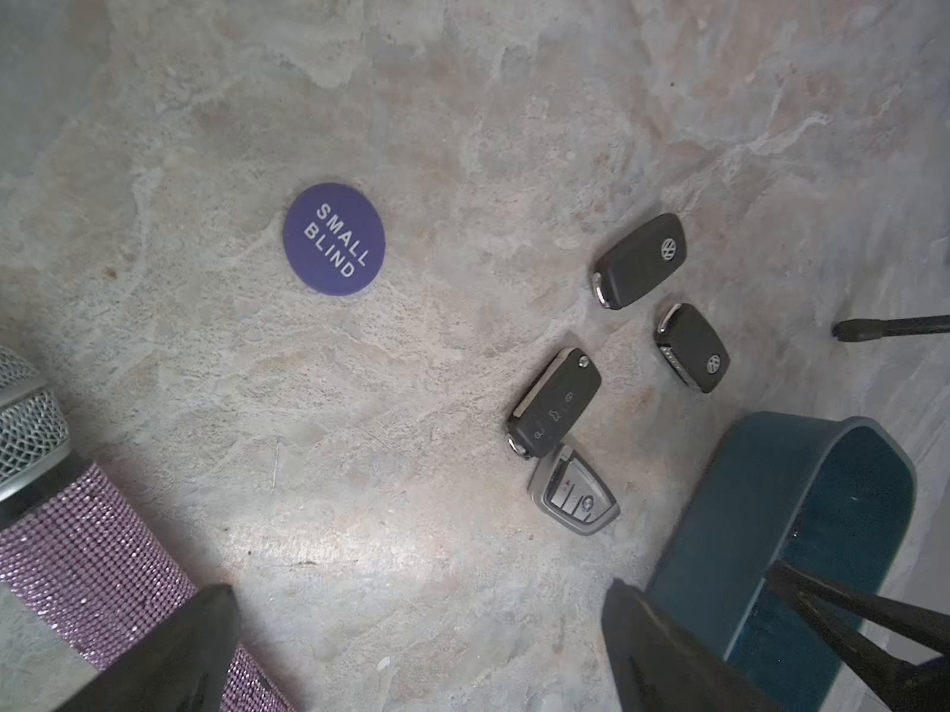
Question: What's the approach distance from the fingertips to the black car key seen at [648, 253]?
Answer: 17.8 cm more.

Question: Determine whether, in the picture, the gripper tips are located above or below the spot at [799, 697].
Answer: The gripper tips appear above the spot at [799, 697] in the picture.

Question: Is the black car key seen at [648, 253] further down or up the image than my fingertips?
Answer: In the image, the black car key seen at [648, 253] appears further up.

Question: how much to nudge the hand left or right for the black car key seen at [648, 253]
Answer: Close to 13.4 cm to the right.

